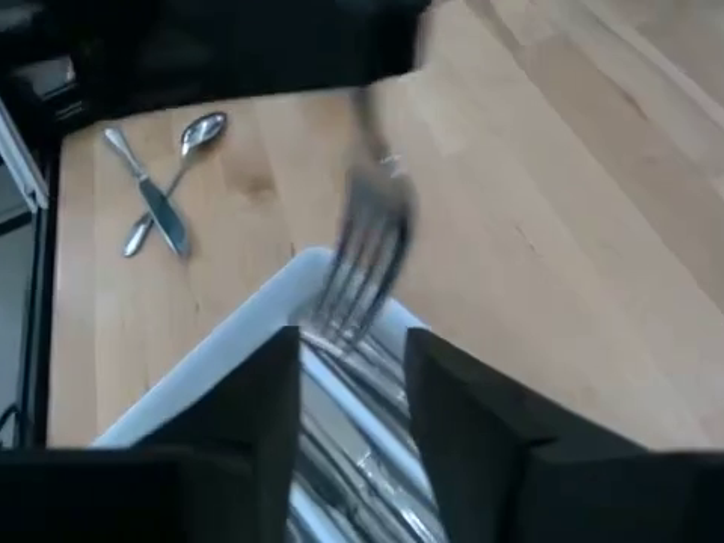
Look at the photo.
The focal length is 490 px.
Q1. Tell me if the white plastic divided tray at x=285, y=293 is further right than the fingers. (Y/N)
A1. N

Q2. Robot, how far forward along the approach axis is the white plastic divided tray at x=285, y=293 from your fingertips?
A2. Estimated 22.3 cm.

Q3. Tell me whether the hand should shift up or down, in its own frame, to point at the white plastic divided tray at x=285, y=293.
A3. It's down.

